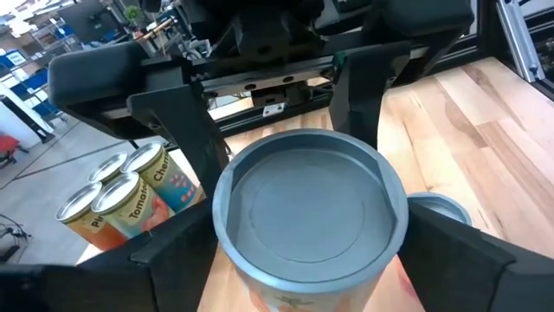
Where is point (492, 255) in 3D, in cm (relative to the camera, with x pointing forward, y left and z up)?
(6.2, -4.7, -2.2)

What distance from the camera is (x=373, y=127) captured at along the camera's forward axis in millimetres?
134

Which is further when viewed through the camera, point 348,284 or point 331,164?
point 331,164

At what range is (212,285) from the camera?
0.369 m

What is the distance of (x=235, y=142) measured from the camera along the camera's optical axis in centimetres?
62.8

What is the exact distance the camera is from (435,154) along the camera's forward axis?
15.08 inches

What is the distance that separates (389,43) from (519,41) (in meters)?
0.453

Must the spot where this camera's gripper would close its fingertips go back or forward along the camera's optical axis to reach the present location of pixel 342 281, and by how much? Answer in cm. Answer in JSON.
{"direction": "back", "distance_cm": 3.2}

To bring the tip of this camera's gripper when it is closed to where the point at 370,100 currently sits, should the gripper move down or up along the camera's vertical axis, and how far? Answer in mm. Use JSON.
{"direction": "up", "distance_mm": 46}

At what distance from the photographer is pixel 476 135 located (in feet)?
1.249

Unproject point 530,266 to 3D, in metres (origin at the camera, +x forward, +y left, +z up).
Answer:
(0.057, -0.051, -0.022)

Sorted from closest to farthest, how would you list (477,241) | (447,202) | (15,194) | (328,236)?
(477,241)
(328,236)
(447,202)
(15,194)

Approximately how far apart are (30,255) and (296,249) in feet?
10.320

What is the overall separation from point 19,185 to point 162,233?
5135 millimetres

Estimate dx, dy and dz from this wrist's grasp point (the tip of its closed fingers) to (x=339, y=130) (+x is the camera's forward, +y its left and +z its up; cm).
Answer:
(3.8, -2.2, 3.4)

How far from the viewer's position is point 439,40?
5.01 inches

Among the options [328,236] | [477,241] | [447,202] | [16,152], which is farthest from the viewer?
[16,152]

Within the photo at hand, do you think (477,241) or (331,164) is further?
(331,164)

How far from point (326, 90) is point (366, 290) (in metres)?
0.551

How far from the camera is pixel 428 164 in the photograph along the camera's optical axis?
37.7 centimetres

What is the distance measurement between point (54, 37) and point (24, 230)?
135.43 inches

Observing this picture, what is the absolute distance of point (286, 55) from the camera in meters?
0.132

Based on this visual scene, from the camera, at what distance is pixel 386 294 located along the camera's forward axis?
27.8 cm

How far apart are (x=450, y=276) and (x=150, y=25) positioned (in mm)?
5418

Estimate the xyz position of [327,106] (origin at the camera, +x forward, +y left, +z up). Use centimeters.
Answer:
(59.2, -10.2, 11.0)

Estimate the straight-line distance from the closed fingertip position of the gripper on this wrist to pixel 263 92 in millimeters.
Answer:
69

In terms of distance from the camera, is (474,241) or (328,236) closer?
(474,241)
